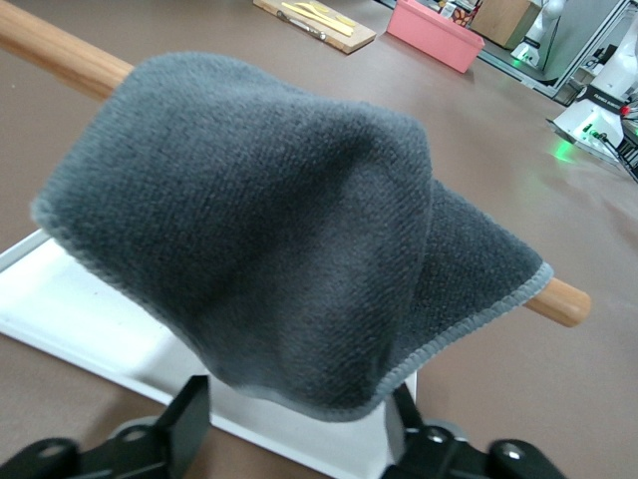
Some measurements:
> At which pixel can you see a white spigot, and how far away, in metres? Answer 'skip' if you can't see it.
skip
